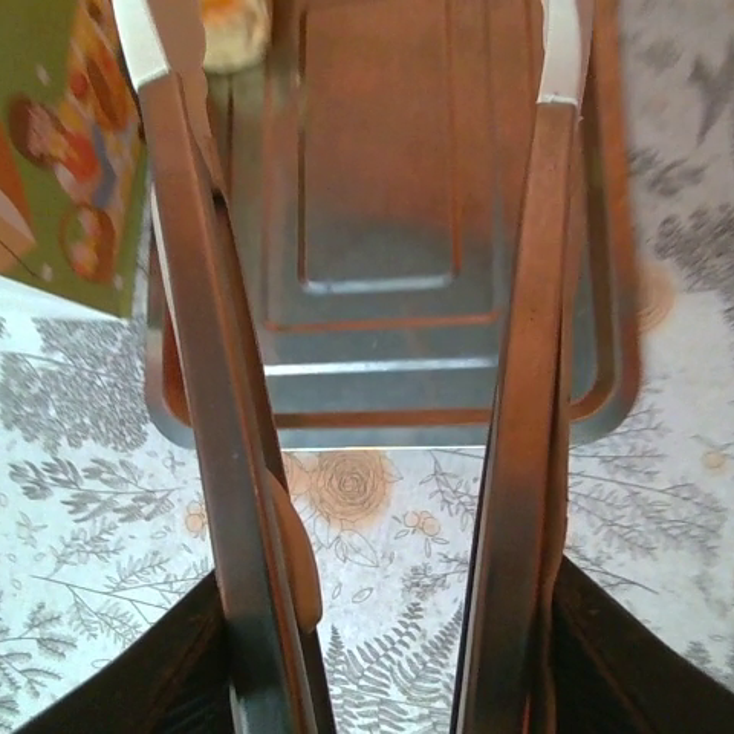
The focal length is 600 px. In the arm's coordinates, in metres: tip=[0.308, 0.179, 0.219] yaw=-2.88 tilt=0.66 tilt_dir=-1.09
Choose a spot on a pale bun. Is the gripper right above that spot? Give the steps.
Pale bun: at (233, 31)
Where the gripper would land: (460, 504)
Gap right in the image ≈ -0.108 m
Gap up in the image ≈ 0.251 m
Image right, in the arm's axes = (cos(yaw), sin(yaw)) = (cos(-2.88), sin(-2.88)) = (-0.966, -0.259)
Image up, in the arm's axes = (-sin(yaw), cos(yaw)) = (0.259, -0.966)
Move = gap right × image right + gap up × image up = -0.108 × (-0.966, -0.259) + 0.251 × (0.259, -0.966) = (0.169, -0.214) m
New position = tip + move = (0.308, 0.179) + (0.169, -0.214) = (0.477, -0.035) m
Length of the move = √(0.169² + (-0.214)²) = 0.273 m
Lined up (within 0.02 m)? 0.273 ≥ 0.02, so no
